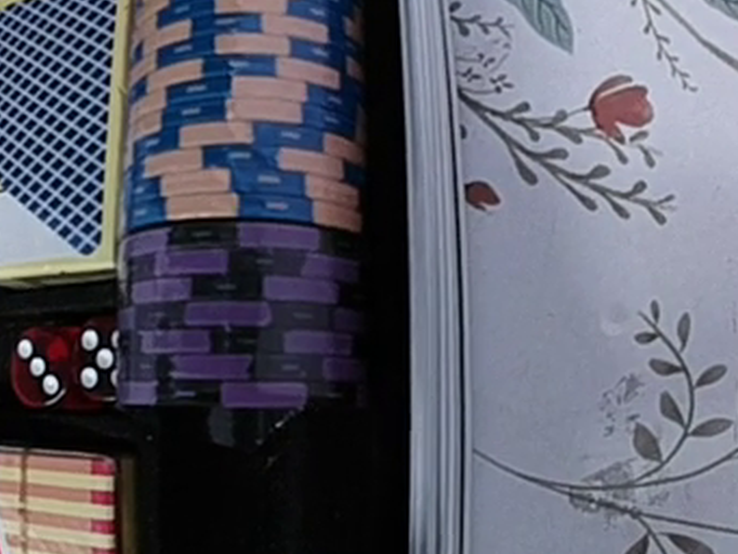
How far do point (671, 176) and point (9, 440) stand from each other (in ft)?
0.434

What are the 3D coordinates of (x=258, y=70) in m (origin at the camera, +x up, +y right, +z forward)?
(0.029, -0.015, 0.101)

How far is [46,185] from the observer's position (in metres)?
0.127

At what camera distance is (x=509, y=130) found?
0.430 ft

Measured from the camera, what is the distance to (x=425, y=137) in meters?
0.124

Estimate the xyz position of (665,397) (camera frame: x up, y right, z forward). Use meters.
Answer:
(-0.019, 0.050, 0.117)

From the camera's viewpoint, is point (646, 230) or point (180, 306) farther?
point (646, 230)

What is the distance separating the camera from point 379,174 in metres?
0.117

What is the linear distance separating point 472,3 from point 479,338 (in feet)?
0.211

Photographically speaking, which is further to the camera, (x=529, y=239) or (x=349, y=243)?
(x=529, y=239)

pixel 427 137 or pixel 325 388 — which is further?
pixel 427 137

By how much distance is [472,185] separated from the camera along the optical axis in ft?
0.432

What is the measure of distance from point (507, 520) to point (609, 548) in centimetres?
1.9

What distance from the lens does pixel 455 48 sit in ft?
0.447

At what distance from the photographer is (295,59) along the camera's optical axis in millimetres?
103

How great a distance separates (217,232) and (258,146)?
1.3 centimetres

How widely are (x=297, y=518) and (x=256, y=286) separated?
46 millimetres

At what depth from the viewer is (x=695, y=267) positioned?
4.66 inches

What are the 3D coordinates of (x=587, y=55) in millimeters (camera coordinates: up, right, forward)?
(41, 41, 129)

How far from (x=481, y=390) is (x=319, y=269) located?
41mm

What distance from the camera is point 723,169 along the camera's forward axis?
119 mm
